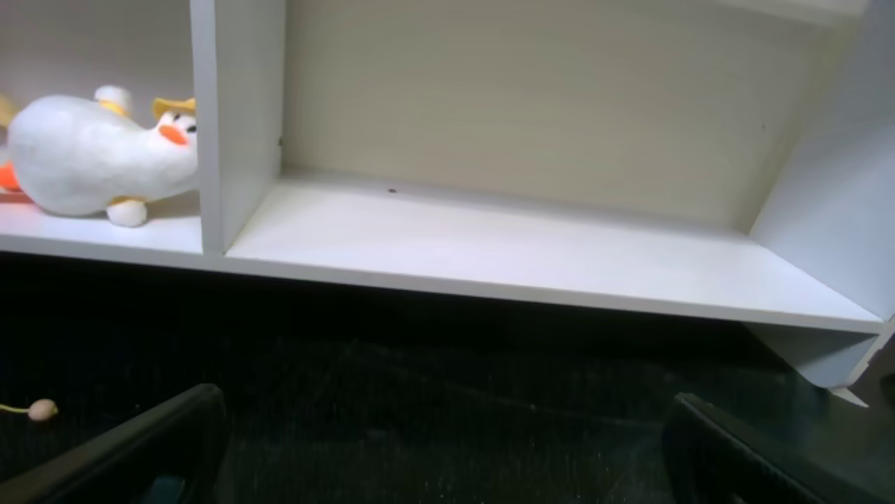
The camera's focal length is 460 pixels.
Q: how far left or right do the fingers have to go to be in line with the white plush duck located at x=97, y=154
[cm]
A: 21.5 cm to the left
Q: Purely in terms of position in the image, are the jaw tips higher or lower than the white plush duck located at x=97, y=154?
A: lower
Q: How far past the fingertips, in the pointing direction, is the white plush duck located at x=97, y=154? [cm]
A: 19.5 cm
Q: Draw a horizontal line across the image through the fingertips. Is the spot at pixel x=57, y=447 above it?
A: no
